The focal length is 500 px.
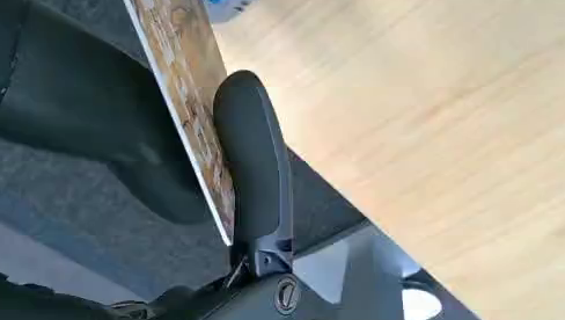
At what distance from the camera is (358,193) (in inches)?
12.63

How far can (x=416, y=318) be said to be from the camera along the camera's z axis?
193.0cm

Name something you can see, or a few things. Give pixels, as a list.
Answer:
- card (182, 71)

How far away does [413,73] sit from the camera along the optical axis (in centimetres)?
26.9

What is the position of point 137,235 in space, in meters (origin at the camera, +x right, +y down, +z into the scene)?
(-0.465, 0.244, 1.562)

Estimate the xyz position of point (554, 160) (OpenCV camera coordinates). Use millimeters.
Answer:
(167, 1, 320)

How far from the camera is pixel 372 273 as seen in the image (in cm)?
141.1

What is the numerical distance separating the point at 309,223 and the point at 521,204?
109.2 cm

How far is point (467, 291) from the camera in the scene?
40.4 centimetres

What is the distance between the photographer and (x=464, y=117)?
29.1 cm

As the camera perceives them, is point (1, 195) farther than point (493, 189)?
Yes

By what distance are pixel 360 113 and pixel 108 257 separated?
1.521 meters

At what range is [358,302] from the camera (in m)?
1.351

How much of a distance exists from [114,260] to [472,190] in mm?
1498

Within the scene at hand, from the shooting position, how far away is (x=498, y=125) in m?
0.297

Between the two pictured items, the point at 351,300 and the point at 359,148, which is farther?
the point at 351,300

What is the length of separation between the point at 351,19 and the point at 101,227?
1476 millimetres
